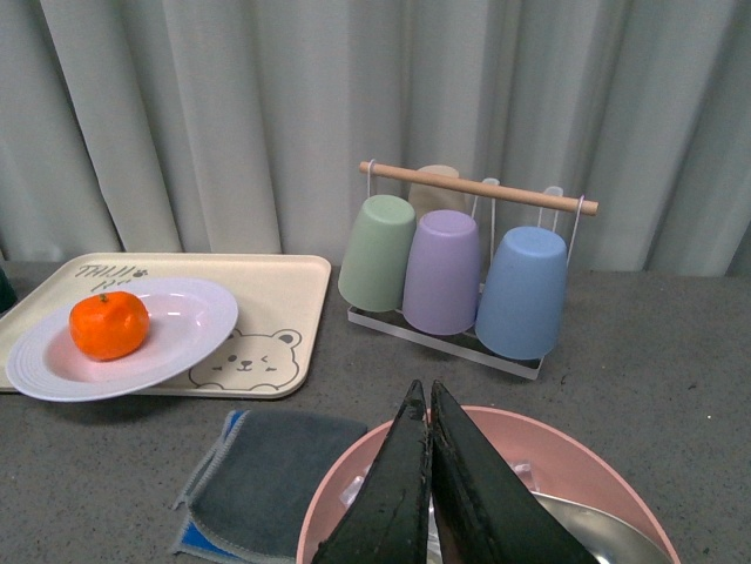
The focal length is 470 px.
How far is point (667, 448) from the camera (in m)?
0.416
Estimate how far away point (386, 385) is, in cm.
48.5
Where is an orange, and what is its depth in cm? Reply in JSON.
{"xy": [108, 323], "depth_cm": 47.5}
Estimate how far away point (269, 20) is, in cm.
53.2
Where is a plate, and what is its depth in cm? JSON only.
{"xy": [191, 310], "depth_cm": 57.1}
